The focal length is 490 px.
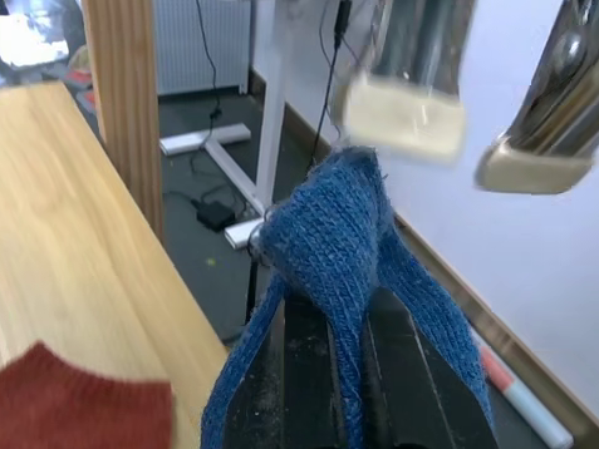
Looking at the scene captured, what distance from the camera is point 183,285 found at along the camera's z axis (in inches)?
11.73

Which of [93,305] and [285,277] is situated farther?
[93,305]

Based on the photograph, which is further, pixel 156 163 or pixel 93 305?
pixel 156 163

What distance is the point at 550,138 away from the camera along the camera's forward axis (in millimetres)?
103

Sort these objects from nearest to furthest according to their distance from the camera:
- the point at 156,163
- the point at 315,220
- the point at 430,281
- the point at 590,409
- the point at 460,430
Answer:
the point at 460,430 < the point at 315,220 < the point at 430,281 < the point at 156,163 < the point at 590,409

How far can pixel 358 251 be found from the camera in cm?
8.3

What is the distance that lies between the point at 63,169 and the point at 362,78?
0.346 meters

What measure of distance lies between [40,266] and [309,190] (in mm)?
268

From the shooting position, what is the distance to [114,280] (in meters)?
0.296

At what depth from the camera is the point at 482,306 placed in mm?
1105

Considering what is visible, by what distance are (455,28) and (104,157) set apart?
0.351 metres

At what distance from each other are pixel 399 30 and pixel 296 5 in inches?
39.50

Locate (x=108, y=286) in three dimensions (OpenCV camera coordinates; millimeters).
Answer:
(-115, 38, 292)

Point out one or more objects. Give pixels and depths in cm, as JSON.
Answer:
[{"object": "blue sock", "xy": [328, 227], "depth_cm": 8.3}]

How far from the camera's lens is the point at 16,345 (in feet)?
0.832

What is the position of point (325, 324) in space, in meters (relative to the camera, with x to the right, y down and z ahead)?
(0.004, 0.015, 0.072)

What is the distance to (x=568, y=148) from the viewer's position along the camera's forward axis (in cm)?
10.4

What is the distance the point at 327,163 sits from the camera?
0.095 meters
